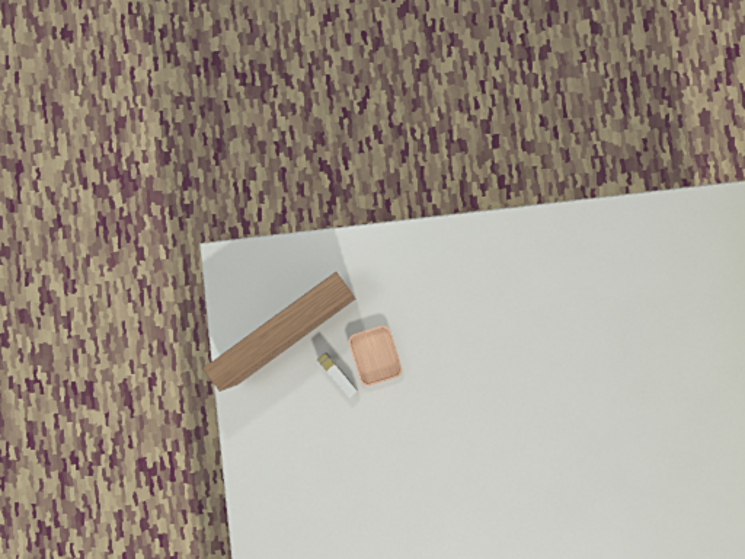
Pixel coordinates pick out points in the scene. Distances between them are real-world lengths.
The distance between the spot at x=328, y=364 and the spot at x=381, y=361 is 0.076 m.
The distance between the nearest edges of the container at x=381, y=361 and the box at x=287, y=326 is 0.036 m.
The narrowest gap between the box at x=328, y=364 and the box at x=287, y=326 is 0.034 m.
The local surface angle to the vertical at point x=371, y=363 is 90 deg.
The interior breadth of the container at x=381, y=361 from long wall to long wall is 0.052 m.
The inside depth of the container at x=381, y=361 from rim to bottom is 0.016 m.
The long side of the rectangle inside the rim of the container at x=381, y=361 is 0.065 m.
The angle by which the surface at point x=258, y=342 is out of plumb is 90 deg.
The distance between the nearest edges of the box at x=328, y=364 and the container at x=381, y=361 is 0.010 m.
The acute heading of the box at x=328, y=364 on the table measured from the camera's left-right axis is 50 deg.
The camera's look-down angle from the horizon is 86 deg.
